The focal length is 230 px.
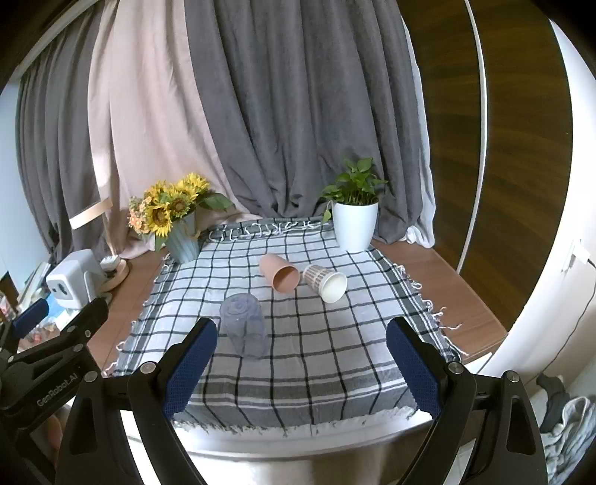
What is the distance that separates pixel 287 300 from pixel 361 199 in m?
0.364

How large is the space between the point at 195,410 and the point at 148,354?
6.65 inches

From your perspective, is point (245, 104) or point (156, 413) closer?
point (156, 413)

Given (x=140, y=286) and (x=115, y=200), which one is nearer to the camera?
(x=140, y=286)

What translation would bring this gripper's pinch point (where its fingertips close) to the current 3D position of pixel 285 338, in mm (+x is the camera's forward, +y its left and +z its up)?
(310, 33, -127)

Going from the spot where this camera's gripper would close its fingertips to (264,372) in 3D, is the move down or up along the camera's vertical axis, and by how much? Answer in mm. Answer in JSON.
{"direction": "down", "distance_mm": 171}

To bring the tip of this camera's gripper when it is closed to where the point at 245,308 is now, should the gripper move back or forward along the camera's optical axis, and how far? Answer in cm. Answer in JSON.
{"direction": "forward", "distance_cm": 22.5}

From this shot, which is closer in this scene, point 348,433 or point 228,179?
point 348,433

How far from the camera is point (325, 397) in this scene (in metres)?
0.327

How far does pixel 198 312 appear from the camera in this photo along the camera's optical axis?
0.510m

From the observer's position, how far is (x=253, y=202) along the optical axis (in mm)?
828

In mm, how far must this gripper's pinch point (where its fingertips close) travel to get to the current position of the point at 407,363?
65

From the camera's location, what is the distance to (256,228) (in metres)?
0.818

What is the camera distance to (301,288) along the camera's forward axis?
1.861ft

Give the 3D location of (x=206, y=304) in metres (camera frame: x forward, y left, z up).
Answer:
(0.531, 0.237, -0.121)

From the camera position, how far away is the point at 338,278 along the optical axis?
1.679 ft

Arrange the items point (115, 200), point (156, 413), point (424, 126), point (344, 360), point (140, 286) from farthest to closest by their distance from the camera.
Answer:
point (115, 200) → point (140, 286) → point (424, 126) → point (344, 360) → point (156, 413)

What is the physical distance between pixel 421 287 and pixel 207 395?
543 millimetres

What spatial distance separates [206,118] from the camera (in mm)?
635

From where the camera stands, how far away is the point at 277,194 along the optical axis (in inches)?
30.77

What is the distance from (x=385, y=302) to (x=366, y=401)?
236 millimetres

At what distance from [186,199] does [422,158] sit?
729mm

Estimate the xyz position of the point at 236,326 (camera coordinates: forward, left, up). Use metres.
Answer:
(0.345, 0.103, -0.111)

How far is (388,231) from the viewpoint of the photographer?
72.8cm

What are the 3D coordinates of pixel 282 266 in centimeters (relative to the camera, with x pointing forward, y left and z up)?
(52.7, 4.3, -2.4)

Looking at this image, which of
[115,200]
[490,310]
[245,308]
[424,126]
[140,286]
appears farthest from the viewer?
[115,200]

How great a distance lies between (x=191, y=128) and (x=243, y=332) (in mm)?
661
